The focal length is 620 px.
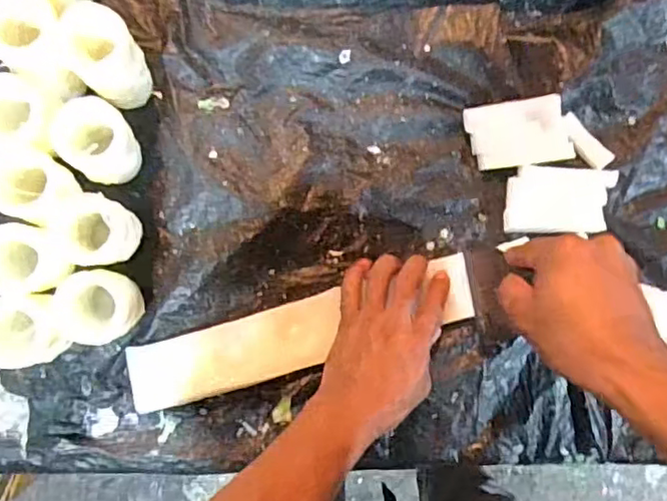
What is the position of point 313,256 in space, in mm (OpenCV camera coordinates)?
(-18, 5, 576)

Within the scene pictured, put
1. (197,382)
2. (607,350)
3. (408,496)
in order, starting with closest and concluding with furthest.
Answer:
(607,350), (197,382), (408,496)

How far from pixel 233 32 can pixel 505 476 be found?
3.701 feet

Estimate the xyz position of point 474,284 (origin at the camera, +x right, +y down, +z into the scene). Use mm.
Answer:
(127, 30, 559)

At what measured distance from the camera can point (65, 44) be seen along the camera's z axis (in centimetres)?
45.8

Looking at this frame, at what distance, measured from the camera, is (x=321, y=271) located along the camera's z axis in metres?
0.579

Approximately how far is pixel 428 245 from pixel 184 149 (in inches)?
9.58

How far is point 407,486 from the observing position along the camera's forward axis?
1272 mm

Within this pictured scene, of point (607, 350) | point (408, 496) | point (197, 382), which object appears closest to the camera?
point (607, 350)

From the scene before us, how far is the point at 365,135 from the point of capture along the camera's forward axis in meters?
0.590

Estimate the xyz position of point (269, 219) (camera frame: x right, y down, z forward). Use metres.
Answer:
(-0.058, -0.028, 0.562)

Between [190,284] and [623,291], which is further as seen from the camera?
[190,284]

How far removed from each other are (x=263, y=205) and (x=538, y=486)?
1.099 meters

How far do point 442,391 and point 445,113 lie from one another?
264 mm

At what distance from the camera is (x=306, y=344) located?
559 millimetres

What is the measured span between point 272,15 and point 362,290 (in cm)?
27.0

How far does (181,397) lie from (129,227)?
15.3 cm

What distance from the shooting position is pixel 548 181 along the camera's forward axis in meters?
0.595

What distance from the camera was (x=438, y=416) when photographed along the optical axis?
0.580 meters

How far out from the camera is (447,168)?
596mm

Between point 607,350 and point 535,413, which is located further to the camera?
point 535,413

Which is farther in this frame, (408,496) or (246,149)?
(408,496)

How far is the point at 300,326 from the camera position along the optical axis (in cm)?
56.3
